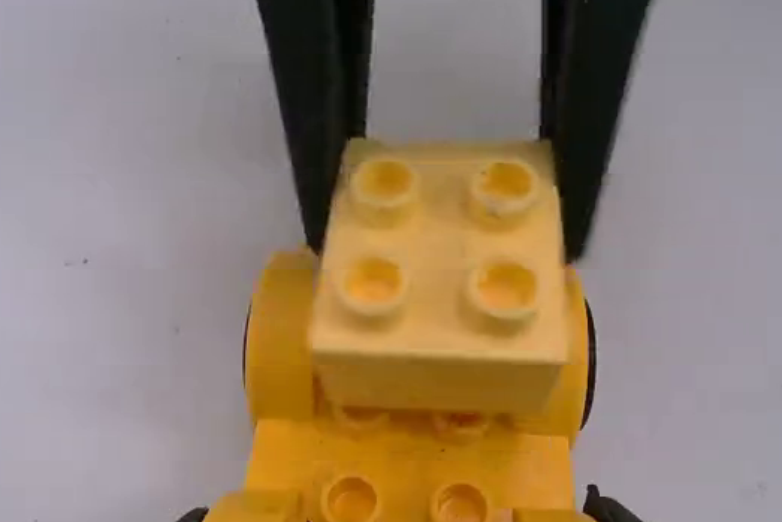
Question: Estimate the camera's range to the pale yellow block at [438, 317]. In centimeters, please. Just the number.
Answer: 7.4

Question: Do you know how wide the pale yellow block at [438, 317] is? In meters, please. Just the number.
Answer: 0.032

